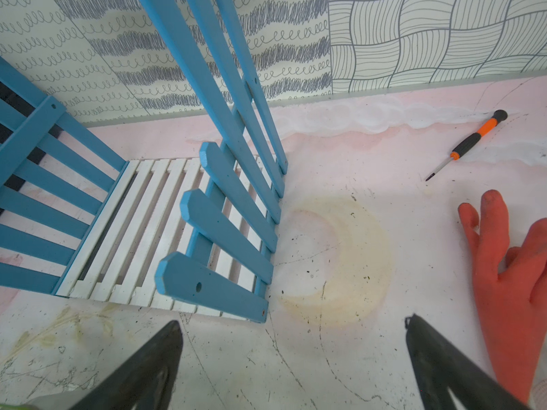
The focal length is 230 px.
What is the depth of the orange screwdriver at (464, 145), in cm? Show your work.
True span ≈ 13.9 cm
Endpoints: (425, 180), (505, 111)
Span in the image = sqrt((505 - 425)^2 + (180 - 111)^2) = 106 px
Distance = focal length * true span / span in the image = 230 * 13.9 / 106 = 30.2 cm
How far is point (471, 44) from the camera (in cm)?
34.3
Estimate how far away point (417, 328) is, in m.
0.09
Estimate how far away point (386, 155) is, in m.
0.33
